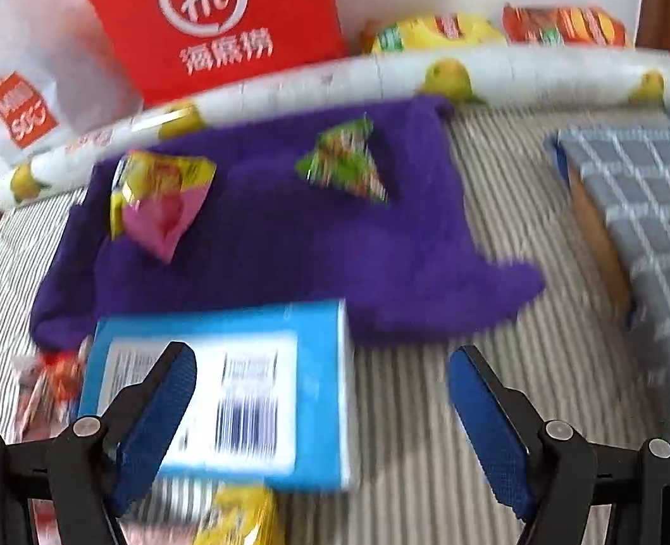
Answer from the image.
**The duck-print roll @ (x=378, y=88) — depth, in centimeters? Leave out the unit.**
31.1

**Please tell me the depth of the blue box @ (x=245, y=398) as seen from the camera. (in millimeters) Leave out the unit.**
172

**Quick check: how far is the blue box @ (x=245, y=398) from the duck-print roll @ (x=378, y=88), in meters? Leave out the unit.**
0.271

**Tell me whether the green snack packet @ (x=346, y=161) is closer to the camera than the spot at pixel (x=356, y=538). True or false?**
False.

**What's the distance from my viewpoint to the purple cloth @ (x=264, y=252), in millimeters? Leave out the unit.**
289

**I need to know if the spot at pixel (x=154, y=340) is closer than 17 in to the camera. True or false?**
True.

